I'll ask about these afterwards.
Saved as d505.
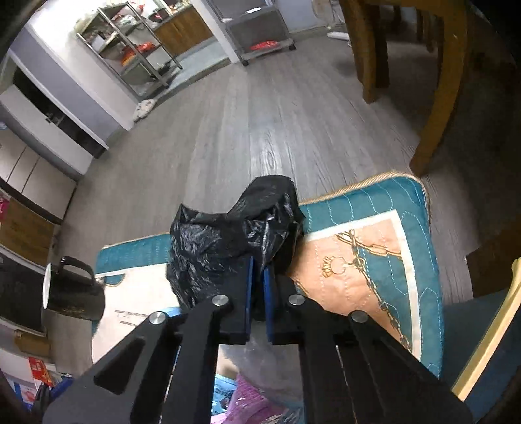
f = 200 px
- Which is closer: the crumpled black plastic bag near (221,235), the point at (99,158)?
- The crumpled black plastic bag near (221,235).
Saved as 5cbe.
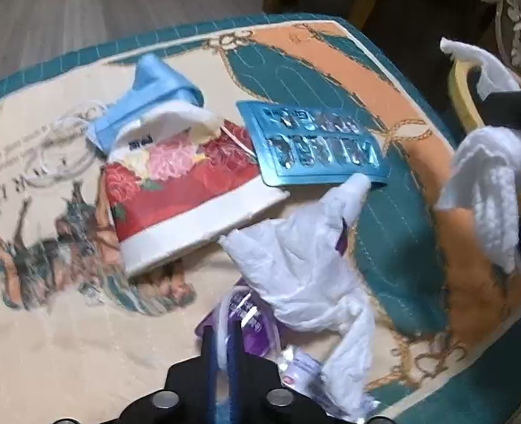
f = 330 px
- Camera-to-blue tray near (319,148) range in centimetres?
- 19.6 centimetres.
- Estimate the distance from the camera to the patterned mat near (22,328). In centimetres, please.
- 13.4 centimetres.
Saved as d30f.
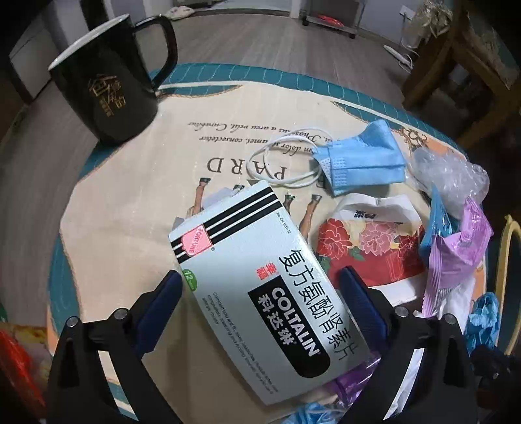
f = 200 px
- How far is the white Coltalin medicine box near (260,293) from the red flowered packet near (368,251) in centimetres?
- 7.0 centimetres.
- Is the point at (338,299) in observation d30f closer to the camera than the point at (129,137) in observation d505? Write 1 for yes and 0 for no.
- 1
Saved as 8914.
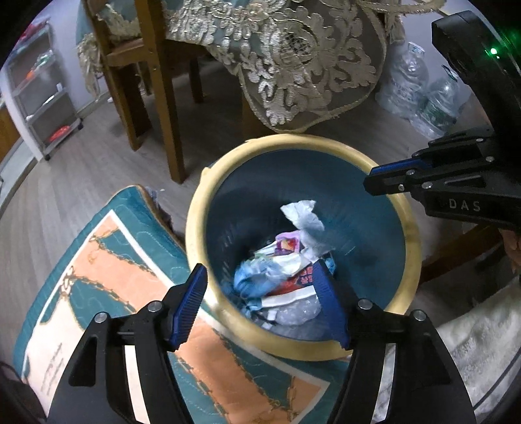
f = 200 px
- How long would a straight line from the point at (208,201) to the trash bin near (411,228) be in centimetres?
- 23.2 centimetres.
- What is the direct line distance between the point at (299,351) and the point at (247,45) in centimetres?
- 30.4 centimetres.
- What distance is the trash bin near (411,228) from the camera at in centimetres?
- 18.9 centimetres.
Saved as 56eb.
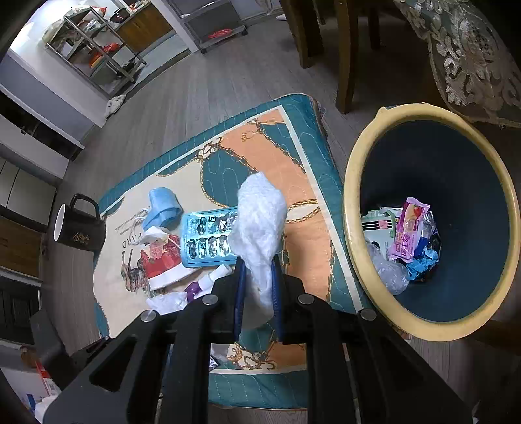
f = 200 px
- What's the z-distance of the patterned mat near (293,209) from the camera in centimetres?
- 21.4 centimetres.
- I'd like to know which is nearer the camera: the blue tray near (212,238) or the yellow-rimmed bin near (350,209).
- The yellow-rimmed bin.
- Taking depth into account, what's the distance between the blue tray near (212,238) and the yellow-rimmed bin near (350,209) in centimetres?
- 15.0 centimetres.
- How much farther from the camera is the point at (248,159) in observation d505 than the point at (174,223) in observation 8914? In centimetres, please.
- 10.1 centimetres.
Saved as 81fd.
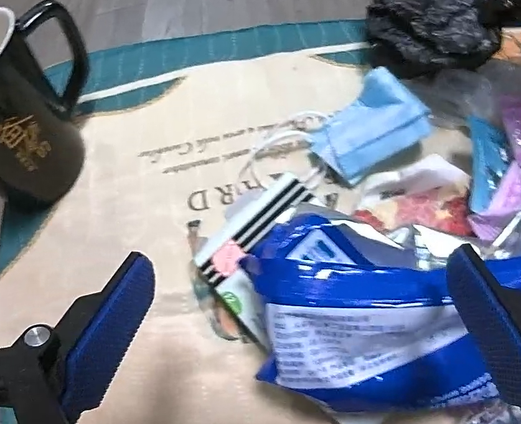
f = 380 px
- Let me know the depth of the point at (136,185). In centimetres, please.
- 24.1 centimetres.
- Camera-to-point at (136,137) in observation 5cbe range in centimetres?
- 16.3 centimetres.
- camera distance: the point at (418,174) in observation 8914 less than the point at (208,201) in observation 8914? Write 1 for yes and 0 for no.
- 1
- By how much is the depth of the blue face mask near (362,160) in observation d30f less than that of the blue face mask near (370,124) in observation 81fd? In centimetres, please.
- 9.1 centimetres.
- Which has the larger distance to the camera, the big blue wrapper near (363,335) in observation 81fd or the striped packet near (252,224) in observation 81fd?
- The striped packet.
